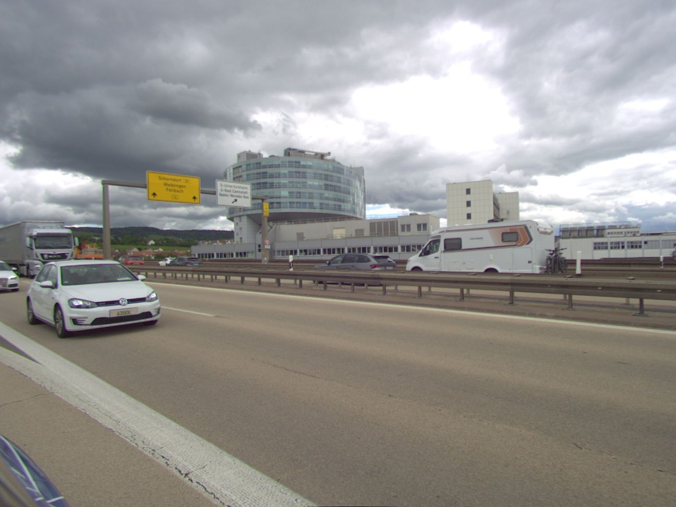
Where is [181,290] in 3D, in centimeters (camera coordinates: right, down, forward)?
(-637, 145, 1752)

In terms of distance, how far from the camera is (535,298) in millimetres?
10315

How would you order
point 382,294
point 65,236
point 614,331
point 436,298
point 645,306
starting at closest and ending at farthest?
point 614,331, point 645,306, point 436,298, point 382,294, point 65,236

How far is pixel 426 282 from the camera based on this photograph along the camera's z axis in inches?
443

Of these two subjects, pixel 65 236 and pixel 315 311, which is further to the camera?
pixel 65 236

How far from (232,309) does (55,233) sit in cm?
2702

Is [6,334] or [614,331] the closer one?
[614,331]

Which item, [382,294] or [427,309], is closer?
[427,309]

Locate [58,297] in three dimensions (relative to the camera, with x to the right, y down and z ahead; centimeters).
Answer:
(-592, 90, 921)

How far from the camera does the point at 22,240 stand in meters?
30.1

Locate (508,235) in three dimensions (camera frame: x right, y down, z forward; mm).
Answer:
(7063, -706, 17101)

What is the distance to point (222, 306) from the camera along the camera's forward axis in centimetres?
1187

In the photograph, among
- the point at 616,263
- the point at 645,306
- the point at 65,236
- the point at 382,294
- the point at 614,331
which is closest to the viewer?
the point at 614,331

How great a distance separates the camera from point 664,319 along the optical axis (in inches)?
284

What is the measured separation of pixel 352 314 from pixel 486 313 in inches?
115

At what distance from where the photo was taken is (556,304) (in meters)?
9.57

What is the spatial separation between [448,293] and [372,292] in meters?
2.39

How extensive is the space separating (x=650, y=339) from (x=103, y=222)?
35.9 meters

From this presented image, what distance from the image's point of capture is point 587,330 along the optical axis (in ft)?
22.7

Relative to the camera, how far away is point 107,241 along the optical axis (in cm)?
3354

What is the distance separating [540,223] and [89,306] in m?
15.1

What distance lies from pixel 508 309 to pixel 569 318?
54.1 inches

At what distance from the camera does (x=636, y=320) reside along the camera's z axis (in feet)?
24.5
